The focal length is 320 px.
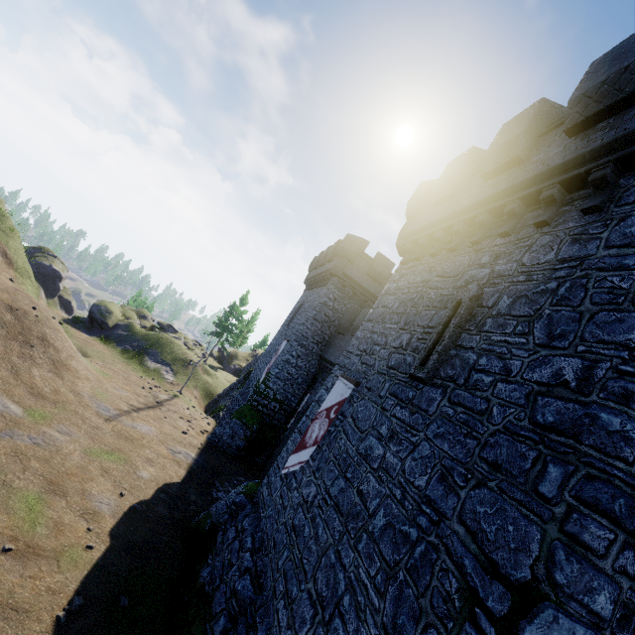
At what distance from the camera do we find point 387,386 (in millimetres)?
8516

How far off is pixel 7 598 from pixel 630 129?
15644 millimetres

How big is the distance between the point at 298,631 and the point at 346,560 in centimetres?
166

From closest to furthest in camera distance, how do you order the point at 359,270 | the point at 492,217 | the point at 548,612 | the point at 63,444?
the point at 548,612, the point at 492,217, the point at 63,444, the point at 359,270

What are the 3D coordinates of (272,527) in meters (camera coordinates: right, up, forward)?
(-1.34, -6.21, 9.39)

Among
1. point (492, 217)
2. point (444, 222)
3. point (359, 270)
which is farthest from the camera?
point (359, 270)

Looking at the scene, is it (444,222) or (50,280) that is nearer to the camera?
(444,222)

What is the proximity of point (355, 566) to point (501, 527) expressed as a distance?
119 inches

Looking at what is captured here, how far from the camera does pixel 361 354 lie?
11148 millimetres

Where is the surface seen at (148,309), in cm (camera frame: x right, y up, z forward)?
(-3810, 190, 7150)

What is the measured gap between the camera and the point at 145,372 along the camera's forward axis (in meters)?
27.9

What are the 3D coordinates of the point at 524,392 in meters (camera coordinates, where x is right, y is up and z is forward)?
(3.26, -1.18, 5.00)

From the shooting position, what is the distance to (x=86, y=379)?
18.4 m

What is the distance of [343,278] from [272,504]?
1593 centimetres

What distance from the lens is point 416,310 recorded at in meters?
9.64

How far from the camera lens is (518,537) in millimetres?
3932

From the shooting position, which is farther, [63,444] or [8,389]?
[8,389]

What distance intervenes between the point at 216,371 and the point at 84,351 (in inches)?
728

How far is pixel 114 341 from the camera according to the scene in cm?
3164

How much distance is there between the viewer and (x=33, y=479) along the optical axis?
33.3 feet

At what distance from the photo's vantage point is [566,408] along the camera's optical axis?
14.2 ft

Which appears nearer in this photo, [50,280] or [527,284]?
[527,284]

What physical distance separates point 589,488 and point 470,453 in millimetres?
1661
